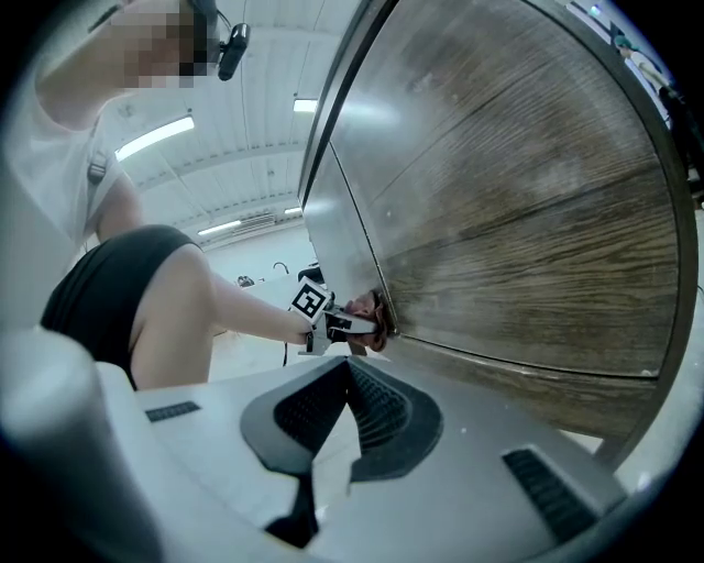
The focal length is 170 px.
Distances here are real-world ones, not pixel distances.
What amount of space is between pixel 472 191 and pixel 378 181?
147 mm

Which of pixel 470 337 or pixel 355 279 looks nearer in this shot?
pixel 470 337

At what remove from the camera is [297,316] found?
32.3 centimetres

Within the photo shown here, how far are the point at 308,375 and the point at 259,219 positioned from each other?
5141 millimetres

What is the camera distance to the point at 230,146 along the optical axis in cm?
190.0

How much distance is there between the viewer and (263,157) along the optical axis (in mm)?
2331

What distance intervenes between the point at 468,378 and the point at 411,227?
0.23 meters

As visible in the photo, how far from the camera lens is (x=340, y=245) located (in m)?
0.44

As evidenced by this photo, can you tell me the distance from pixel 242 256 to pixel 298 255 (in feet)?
5.33

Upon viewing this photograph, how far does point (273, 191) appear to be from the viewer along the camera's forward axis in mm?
3555

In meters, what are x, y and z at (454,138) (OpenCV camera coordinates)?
(0.100, -0.135, 0.117)

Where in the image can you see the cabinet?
(529, 209)

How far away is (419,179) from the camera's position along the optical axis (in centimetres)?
17.4

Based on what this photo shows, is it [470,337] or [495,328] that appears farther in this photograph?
[470,337]

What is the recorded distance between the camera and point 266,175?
2.92 m

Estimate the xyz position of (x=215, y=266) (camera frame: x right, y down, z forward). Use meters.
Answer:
(-3.866, -0.297, 3.929)

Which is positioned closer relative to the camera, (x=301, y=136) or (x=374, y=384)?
(x=374, y=384)

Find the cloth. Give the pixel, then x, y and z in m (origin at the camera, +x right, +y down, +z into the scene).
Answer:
(380,340), at (0.061, 0.137, 0.343)

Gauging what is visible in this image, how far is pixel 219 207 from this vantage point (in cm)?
311.4
